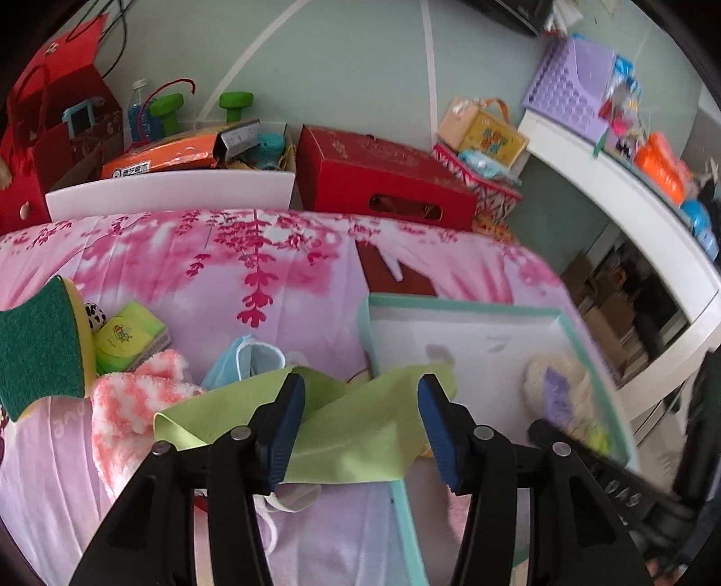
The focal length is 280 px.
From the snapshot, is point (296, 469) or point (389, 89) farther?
point (389, 89)

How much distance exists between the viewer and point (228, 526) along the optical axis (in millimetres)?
40

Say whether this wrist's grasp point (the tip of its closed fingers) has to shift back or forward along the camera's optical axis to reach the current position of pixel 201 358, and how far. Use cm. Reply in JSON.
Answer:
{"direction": "forward", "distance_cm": 4.6}

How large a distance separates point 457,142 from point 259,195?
49.8cm

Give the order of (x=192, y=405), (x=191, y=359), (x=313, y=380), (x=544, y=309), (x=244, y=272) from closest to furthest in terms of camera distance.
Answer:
(x=192, y=405), (x=313, y=380), (x=191, y=359), (x=244, y=272), (x=544, y=309)

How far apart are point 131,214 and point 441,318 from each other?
0.39m

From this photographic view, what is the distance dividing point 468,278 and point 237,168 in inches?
14.65

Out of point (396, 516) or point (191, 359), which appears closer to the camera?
point (396, 516)

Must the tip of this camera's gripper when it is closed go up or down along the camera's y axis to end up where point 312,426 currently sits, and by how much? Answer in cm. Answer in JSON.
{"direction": "down", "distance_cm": 1.8}

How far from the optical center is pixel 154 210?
273mm

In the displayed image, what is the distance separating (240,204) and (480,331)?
33.0cm

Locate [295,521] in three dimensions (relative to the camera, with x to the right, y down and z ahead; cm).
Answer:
(-3.8, 12.5, 12.6)

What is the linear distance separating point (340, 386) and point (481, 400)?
146mm

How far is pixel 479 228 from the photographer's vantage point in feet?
1.91

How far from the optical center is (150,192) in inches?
10.15

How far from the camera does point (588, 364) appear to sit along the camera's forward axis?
0.27 metres

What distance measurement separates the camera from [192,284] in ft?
0.70

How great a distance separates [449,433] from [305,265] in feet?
0.74

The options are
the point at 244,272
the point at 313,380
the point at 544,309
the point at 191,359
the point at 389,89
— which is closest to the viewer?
the point at 313,380

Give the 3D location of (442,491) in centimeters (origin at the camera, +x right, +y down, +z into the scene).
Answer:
(5.9, 12.8, 16.0)

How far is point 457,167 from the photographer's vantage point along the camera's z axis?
560 mm

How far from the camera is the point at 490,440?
70 mm

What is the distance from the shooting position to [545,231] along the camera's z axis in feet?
3.49

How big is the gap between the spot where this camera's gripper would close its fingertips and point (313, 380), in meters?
0.02

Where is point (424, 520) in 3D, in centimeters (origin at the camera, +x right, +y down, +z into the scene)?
(4.3, 14.0, 14.3)

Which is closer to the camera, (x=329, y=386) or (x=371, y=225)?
(x=329, y=386)

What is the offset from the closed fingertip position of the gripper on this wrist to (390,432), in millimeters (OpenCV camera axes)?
(17, 28, 2)
